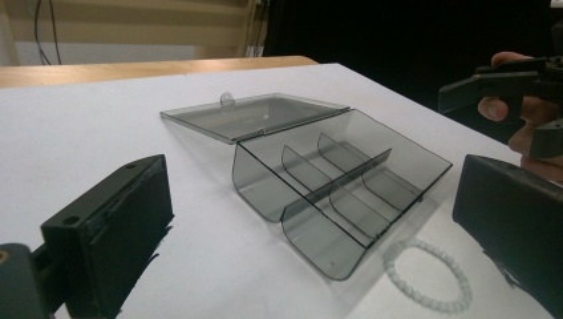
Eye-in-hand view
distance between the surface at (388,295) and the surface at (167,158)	20.6 centimeters.
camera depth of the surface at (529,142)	25.7 centimeters.
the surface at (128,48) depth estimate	142.6 centimeters.
